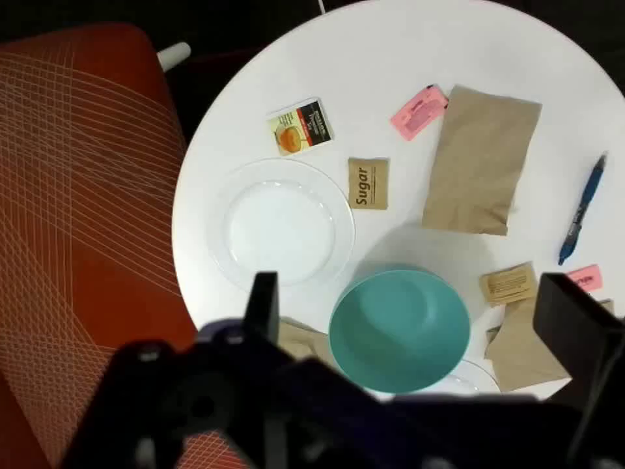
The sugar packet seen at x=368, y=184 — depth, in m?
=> 0.571
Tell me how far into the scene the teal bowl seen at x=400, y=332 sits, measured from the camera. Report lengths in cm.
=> 63.2
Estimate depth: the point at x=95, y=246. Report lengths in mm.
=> 906
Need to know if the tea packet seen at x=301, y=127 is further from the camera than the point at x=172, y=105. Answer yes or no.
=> no
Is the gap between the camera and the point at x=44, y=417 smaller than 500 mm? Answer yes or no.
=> no
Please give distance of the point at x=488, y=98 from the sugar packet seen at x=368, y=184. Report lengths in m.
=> 0.164
